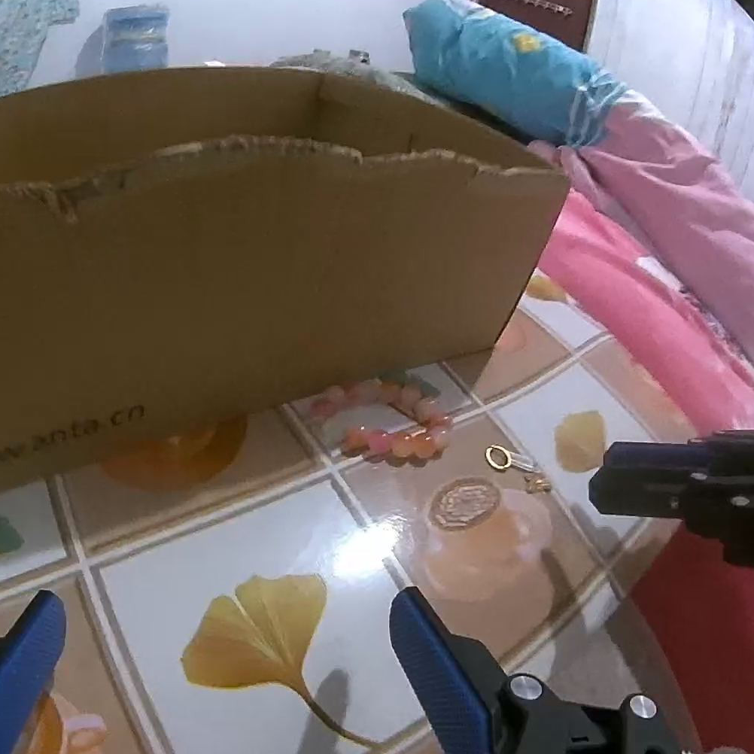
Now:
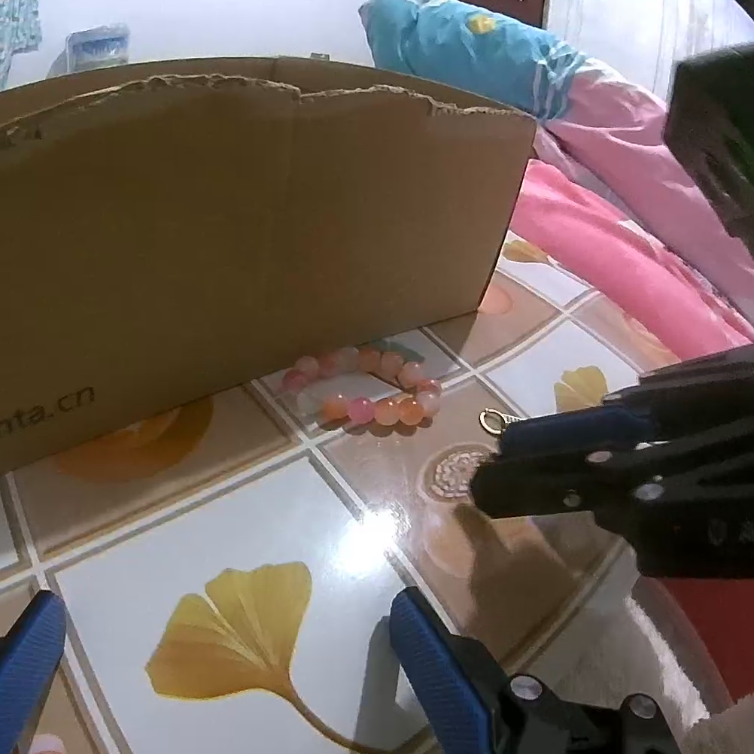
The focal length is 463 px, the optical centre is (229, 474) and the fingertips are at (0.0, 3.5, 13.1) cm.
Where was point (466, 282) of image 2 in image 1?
[486, 322]
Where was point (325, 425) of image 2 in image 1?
[347, 452]
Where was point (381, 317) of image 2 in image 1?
[405, 351]
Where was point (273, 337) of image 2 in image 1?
[306, 365]
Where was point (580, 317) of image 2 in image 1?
[589, 360]
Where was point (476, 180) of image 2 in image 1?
[509, 234]
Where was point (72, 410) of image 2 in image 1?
[123, 424]
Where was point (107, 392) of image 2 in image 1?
[155, 410]
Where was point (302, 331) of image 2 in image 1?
[333, 361]
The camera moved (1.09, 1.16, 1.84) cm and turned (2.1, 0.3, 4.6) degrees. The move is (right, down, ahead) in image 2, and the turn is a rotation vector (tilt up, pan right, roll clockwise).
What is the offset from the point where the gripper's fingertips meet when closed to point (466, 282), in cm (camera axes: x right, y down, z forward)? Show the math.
In image 1: (486, 322)
Lens distortion: too large to triangulate
Depth ≈ 18.9 cm
Right of the camera ≈ 11.5 cm
Down from the camera ≈ -9.3 cm
From the fingertips = (right, down, depth) - fingertips = (11.5, -9.3, 18.9) - (0.0, 3.5, 13.1) = (11.5, -12.8, 5.8) cm
Between the fingers? no
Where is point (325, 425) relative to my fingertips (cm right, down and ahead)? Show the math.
In image 1: (347, 452)
Lens distortion: small
With the camera's turn undone = (347, 452) rotated by (-2.1, -0.3, -4.6) degrees = (343, 460)
Disparity in y = 460 - 425 = 35 px
Pixels from centre = 460 - 474 = -14 px
Depth = (focal length · move down - pixels from centre · move ahead) / disparity = (463 · 1.16 - (-14) · 1.84) / 35 = (537.08 - (-25.76)) / 35 = 562.84 / 35 = 16.1 cm
Right of the camera = (x - centre x) · depth / focal length = (325 - 229) · 16.1 / 463 = 3.3 cm
Down from the camera = (y - centre y) · depth / focal length = (425 - 474) · 16.1 / 463 = -1.7 cm
From the fingertips = (right, down, depth) - fingertips = (3.3, -1.7, 16.1) - (0.0, 3.5, 13.1) = (3.3, -5.2, 3.0) cm
Between the fingers? no
